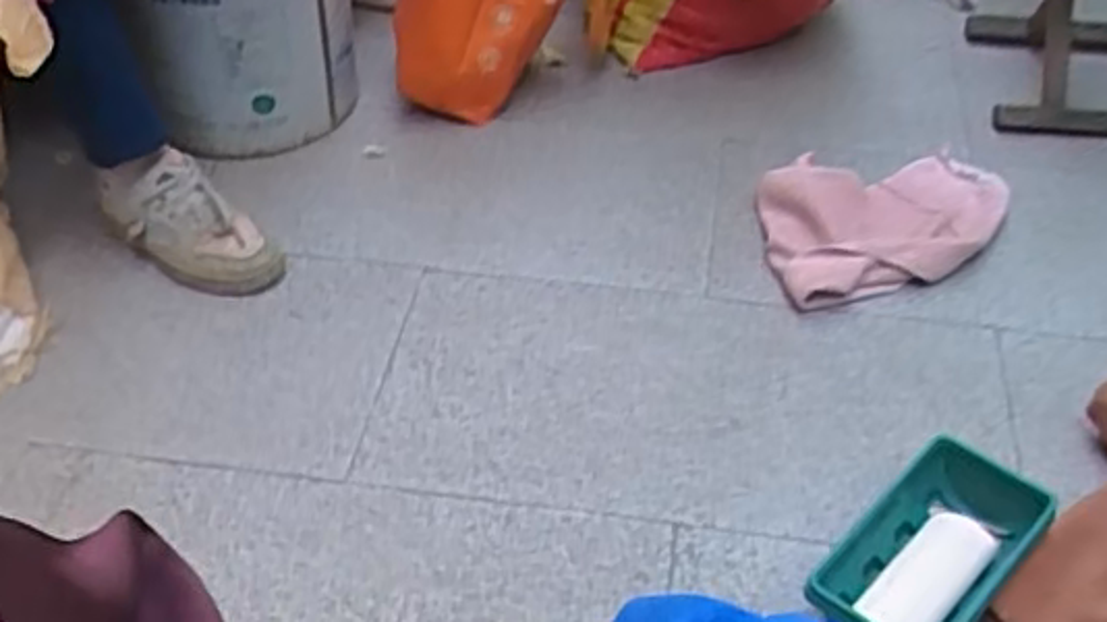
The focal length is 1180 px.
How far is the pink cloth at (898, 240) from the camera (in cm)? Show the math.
Edge pixels: (765, 240), (1010, 191)
Actual span ≈ 28.0 cm
Span in pixels = √((1010 - 765)² + (240 - 191)²) = 250 px
Distance = focal length × actual span / span in pixels = 1180 × 28.0 / 250 = 132.2 cm
